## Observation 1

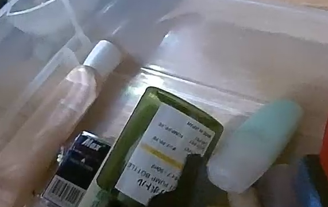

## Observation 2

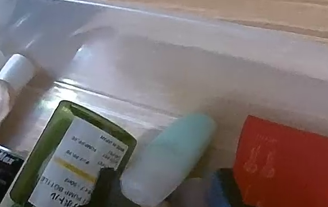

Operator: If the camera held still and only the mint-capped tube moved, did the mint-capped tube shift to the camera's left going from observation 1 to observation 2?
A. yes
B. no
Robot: A.
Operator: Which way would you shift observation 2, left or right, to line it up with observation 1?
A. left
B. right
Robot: B.
